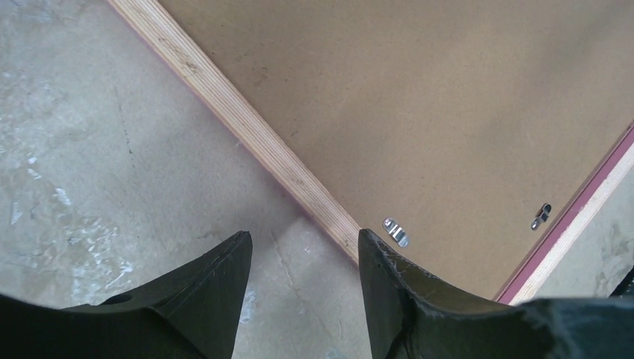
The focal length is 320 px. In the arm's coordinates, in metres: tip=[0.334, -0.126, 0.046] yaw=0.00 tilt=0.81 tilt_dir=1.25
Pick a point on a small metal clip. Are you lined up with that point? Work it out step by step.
Small metal clip: at (396, 232)
Going straight down, the gripper lands at: (287, 222)
Gap right in the picture ≈ 0.067 m
Gap up in the picture ≈ -0.010 m
Picture right, in the arm's axes = (cos(yaw), sin(yaw)) = (cos(0.00), sin(0.00)) = (1.000, 0.000)
Picture up, in the arm's axes = (-sin(yaw), cos(yaw)) = (0.000, 1.000)
Move = gap right × picture right + gap up × picture up = 0.067 × (1.000, 0.000) + (-0.010) × (0.000, 1.000) = (0.067, -0.010) m
Goal = tip + move = (0.334, -0.126) + (0.067, -0.010) = (0.401, -0.136) m
Length of the move = √(0.067² + (-0.010)²) = 0.068 m
Lined up (within 0.02 m)? 0.068 ≥ 0.02, so no
